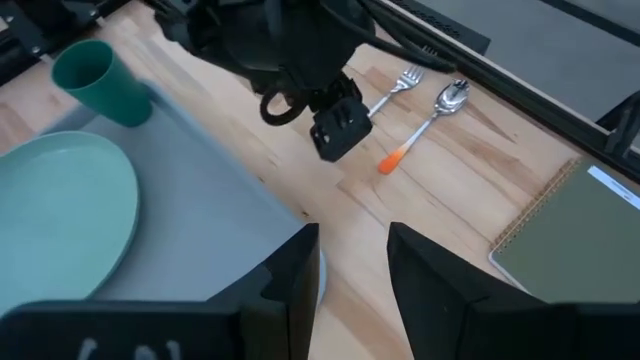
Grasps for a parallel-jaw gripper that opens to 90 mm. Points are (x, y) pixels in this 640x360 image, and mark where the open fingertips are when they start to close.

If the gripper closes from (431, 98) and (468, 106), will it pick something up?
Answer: Yes

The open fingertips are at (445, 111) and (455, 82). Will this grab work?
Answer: No

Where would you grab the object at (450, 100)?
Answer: [[422, 93], [479, 106]]

